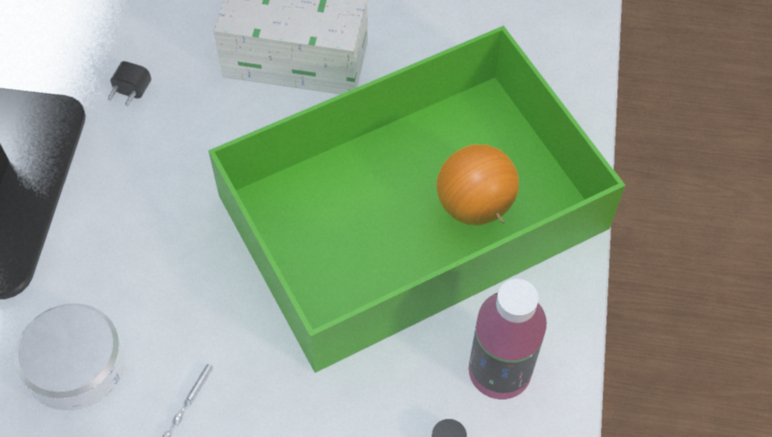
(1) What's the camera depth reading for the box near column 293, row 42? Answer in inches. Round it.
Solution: 41 in.
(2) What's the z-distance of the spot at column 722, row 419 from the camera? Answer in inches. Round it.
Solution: 66 in.
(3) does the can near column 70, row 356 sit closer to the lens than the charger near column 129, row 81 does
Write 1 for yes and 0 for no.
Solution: 1
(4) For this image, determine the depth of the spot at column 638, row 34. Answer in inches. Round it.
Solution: 81 in.
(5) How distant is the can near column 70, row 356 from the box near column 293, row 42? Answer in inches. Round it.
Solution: 14 in.
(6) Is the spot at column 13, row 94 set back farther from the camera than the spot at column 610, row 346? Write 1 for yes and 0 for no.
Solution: 0
